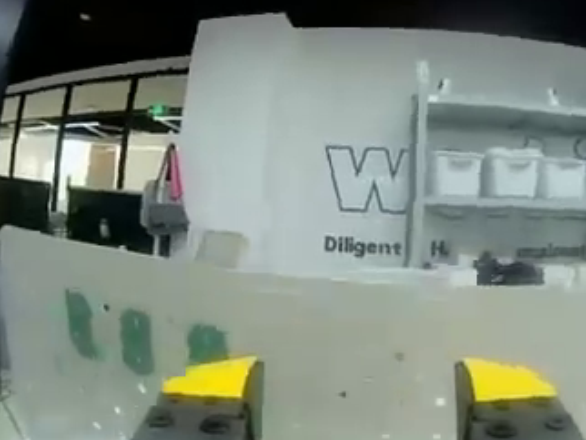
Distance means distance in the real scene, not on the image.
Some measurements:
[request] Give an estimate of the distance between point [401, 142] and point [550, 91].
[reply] 108.3 centimeters
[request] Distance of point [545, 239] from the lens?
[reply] 228.4 centimeters
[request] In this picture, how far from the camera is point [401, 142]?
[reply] 254.8 centimeters
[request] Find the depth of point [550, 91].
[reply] 185.7 centimeters
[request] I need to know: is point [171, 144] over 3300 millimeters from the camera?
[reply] No
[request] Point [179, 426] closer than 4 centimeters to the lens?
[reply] No
